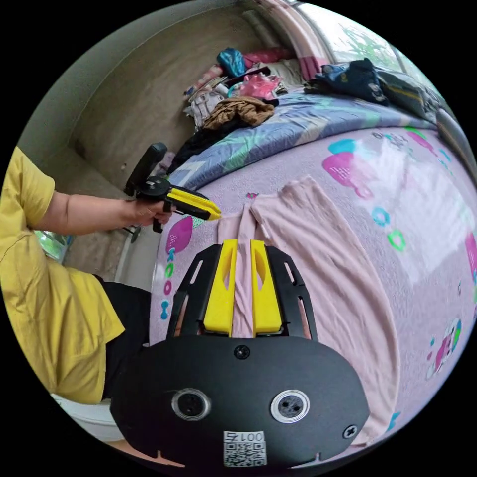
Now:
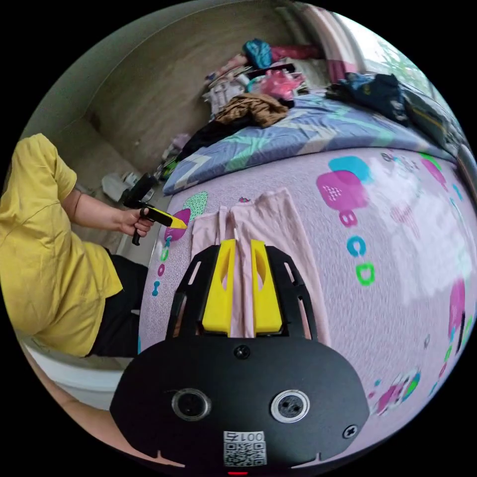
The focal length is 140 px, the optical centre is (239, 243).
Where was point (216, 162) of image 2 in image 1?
[212, 164]
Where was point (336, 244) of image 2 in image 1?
[362, 218]
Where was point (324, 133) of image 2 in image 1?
[317, 122]
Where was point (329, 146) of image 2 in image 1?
[324, 133]
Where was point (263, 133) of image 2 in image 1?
[256, 131]
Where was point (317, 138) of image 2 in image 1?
[312, 126]
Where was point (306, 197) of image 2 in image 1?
[317, 180]
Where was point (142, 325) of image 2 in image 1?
hidden
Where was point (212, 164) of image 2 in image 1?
[209, 167]
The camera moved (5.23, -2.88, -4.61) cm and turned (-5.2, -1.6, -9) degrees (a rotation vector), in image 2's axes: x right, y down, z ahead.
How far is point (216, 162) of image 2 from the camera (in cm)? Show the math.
Match in image 1: (212, 164)
Lens distortion: too large to triangulate
Depth ~ 45.9 cm
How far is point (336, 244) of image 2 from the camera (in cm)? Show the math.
Match in image 1: (362, 218)
Lens distortion: too large to triangulate
Depth ~ 23.2 cm
